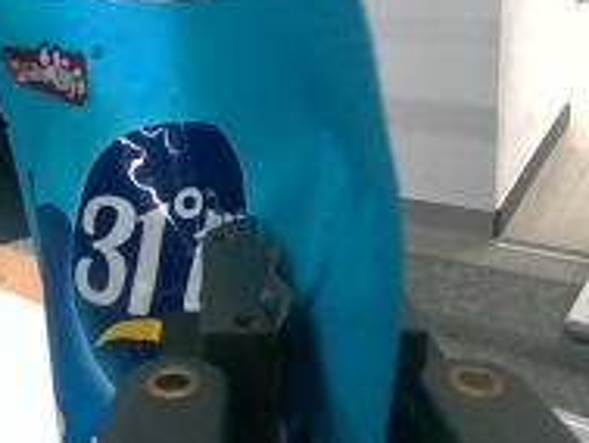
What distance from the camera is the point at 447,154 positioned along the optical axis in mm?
1714

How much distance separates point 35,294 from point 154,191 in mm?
438

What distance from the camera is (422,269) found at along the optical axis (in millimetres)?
1643

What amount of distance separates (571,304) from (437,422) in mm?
1536

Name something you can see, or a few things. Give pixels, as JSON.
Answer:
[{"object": "pouch", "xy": [316, 148]}]

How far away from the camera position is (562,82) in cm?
207.8

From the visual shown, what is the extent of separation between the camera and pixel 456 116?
165.7 cm

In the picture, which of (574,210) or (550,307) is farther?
(574,210)

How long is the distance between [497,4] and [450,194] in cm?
47.6

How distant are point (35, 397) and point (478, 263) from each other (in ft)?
4.484

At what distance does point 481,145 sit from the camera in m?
1.660

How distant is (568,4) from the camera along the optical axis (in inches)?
77.35

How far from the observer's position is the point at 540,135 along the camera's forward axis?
1.980 meters

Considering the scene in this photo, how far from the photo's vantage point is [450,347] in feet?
4.584

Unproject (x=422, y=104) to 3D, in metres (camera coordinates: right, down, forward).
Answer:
(0.303, -0.281, 1.682)

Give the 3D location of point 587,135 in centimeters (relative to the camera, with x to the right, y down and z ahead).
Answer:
(89.5, -26.3, 219.0)

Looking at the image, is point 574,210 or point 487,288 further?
point 574,210

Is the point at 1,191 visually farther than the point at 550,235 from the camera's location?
No
